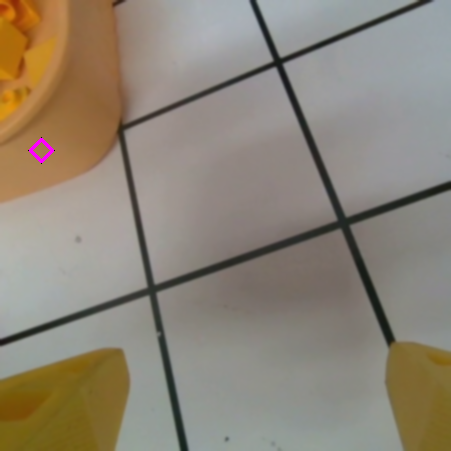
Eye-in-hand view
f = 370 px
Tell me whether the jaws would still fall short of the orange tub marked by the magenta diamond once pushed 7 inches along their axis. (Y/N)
N
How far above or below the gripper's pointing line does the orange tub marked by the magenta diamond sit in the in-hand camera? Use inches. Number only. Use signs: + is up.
+1.1
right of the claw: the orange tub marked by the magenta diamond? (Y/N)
N
